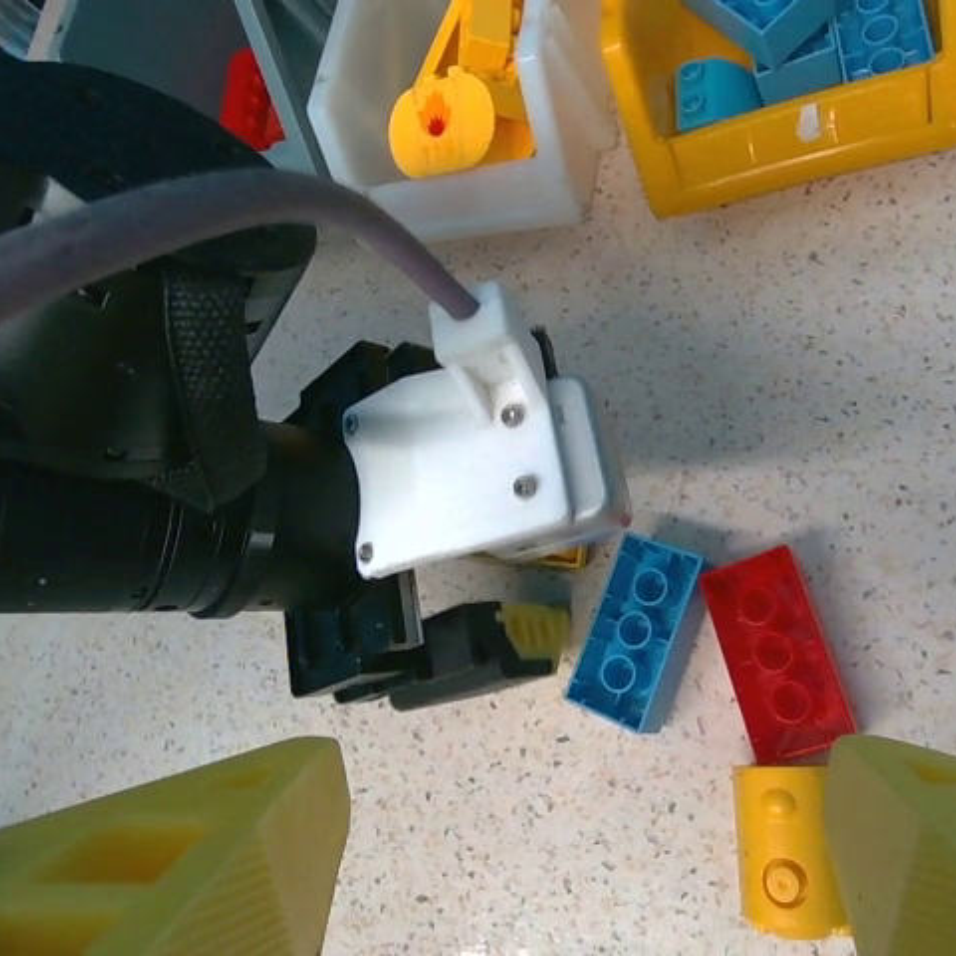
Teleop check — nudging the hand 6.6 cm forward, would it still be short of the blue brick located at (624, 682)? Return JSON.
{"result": true}

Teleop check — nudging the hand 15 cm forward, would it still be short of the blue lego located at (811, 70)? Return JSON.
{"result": true}

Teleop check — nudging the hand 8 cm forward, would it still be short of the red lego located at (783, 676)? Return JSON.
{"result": true}

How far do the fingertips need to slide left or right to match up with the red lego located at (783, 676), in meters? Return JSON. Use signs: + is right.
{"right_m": 0.065}

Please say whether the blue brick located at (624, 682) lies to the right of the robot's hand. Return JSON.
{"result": true}

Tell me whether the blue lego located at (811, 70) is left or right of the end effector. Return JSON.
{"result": "right"}

